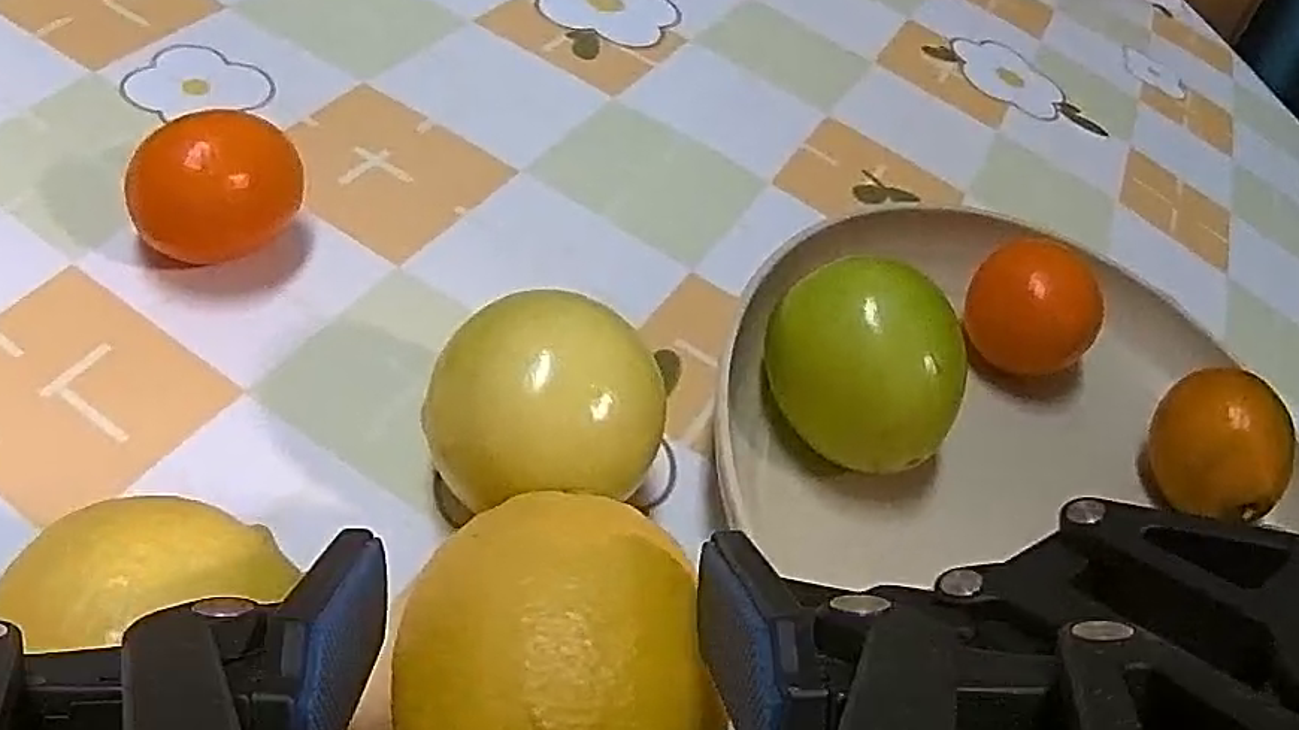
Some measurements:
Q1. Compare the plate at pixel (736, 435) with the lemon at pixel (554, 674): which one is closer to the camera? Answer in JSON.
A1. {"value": "lemon"}

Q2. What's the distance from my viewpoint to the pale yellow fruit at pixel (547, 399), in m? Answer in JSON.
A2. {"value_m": 0.200}

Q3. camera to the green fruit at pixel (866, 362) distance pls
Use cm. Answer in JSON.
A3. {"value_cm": 22.5}

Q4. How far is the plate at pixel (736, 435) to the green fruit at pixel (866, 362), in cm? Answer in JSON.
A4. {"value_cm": 3.1}

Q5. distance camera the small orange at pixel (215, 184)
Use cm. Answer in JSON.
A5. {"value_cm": 23.6}

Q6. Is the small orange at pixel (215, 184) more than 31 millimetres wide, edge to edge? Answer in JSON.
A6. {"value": true}

